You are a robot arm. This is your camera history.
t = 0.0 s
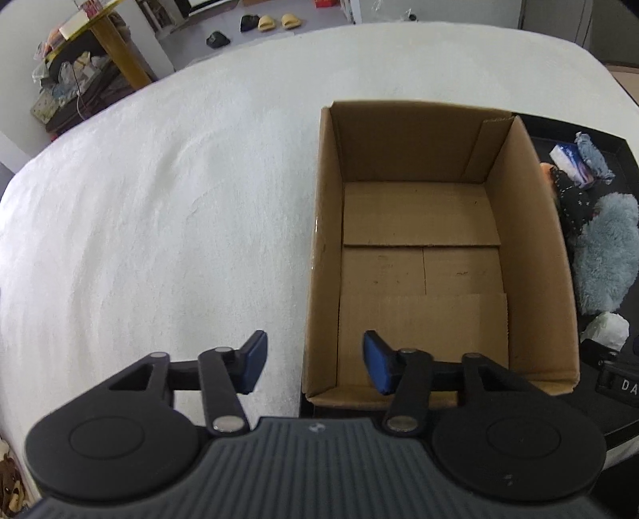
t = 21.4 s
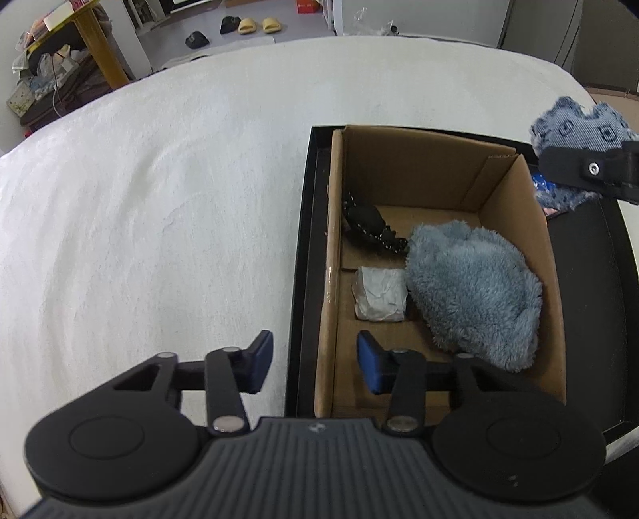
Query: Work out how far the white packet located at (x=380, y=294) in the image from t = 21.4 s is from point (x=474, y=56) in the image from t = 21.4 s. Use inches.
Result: About 21.1 in
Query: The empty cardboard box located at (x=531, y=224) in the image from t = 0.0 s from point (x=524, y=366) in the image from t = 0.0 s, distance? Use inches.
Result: About 4.0 in
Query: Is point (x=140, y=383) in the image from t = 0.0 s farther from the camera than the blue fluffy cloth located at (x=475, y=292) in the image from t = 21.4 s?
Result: No
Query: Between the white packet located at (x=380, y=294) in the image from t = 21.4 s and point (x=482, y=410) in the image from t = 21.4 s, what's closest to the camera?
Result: Point (x=482, y=410) in the image from t = 21.4 s
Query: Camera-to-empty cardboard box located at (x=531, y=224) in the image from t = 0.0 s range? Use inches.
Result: About 6.4 in
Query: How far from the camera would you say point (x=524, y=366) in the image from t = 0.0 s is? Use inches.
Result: About 6.5 in
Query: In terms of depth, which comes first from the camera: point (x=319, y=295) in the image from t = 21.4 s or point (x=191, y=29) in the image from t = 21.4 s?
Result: Point (x=319, y=295) in the image from t = 21.4 s
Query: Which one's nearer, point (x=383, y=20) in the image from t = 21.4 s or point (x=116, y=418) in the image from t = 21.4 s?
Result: Point (x=116, y=418) in the image from t = 21.4 s
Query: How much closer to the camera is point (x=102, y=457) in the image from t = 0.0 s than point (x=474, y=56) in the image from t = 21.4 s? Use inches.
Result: 14.5 in
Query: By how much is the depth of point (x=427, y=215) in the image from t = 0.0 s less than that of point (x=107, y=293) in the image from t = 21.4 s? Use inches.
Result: 1.6 in
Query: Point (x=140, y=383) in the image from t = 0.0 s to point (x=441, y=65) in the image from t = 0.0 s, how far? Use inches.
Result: About 19.6 in
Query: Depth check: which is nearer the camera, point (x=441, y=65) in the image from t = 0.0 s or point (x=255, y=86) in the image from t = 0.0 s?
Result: Point (x=441, y=65) in the image from t = 0.0 s
